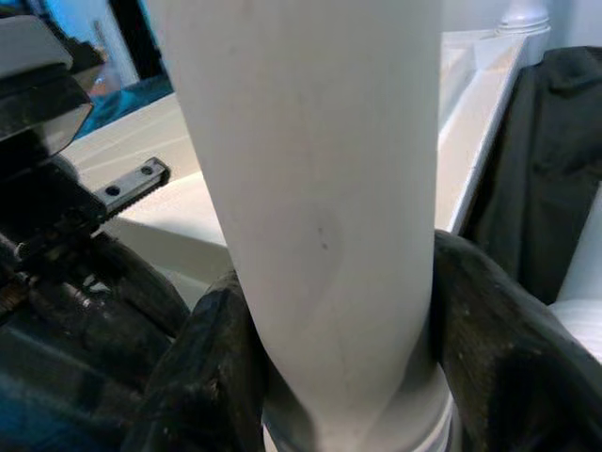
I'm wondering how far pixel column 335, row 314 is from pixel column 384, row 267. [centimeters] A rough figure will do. 1 centimeter or so.
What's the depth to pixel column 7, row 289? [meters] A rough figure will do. Around 0.12 meters.
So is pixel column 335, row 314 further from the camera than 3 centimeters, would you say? yes
